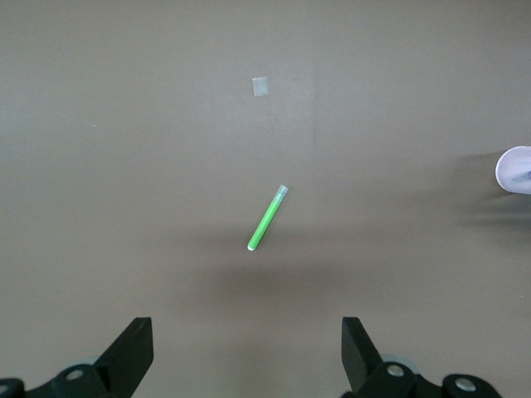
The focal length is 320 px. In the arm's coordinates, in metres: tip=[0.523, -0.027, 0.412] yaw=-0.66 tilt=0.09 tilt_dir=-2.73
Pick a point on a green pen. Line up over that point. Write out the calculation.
Green pen: at (270, 213)
Where the gripper would land: (272, 197)
Gap right in the image ≈ -0.006 m
Gap up in the image ≈ -0.027 m
Image right, in the arm's axes = (cos(yaw), sin(yaw)) = (cos(-0.66), sin(-0.66)) = (0.790, -0.613)
Image up, in the arm's axes = (-sin(yaw), cos(yaw)) = (0.613, 0.790)
Move = gap right × image right + gap up × image up = -0.006 × (0.790, -0.613) + (-0.027) × (0.613, 0.790) = (-0.021, -0.018) m
Goal = tip + move = (0.523, -0.027) + (-0.021, -0.018) = (0.502, -0.045) m
Distance to move = √((-0.021)² + (-0.018)²) = 0.028 m
Lined up before the move (within 0.02 m)? 0.028 ≥ 0.02, so no
